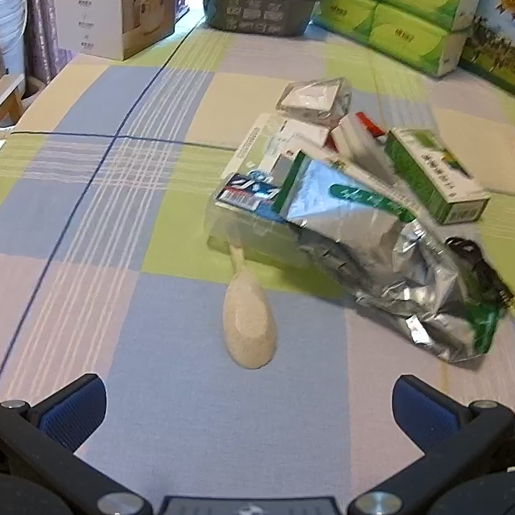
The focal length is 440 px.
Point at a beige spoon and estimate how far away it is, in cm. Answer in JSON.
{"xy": [250, 333], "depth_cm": 26.9}
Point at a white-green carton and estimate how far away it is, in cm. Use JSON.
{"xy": [447, 189], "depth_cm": 36.7}
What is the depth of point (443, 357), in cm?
28.0
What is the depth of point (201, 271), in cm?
31.8
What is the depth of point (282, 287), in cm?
31.3
